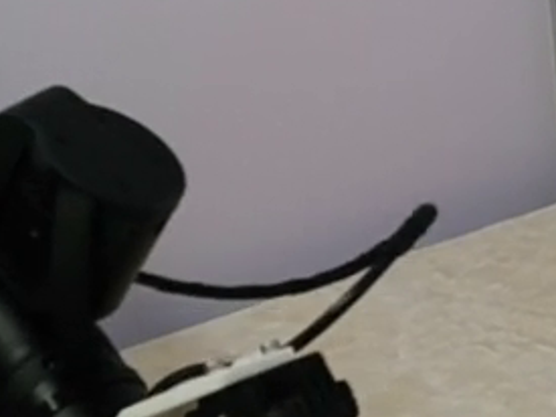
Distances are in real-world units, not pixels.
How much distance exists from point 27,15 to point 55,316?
1.494 ft

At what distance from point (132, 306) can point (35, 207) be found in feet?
1.654

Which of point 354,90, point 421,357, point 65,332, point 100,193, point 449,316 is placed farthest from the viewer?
point 354,90

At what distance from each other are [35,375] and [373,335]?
1.354 ft

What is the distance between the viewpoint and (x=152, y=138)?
0.390 m

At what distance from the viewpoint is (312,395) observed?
30.2 centimetres

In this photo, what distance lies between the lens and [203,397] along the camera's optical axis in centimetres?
31.1

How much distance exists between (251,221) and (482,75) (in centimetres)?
26.0

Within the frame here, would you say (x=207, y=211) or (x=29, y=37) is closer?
(x=29, y=37)

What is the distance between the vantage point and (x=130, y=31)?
0.810 metres

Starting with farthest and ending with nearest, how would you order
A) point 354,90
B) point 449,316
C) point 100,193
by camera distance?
point 354,90 → point 449,316 → point 100,193

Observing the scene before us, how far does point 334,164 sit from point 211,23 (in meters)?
0.170

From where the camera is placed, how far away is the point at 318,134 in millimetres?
897

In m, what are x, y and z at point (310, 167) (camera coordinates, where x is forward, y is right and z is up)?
(0.900, 0.028, 0.036)

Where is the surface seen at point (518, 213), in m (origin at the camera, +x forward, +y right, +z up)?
(1.004, 0.238, -0.005)

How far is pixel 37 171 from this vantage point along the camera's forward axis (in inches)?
14.04

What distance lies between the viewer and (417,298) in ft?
2.638

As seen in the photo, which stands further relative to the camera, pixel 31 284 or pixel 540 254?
pixel 540 254

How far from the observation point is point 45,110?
1.204 feet

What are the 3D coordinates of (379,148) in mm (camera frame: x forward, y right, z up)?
(923, 91, 54)

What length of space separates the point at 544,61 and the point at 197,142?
0.358m

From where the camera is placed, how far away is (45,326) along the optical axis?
1.274 ft
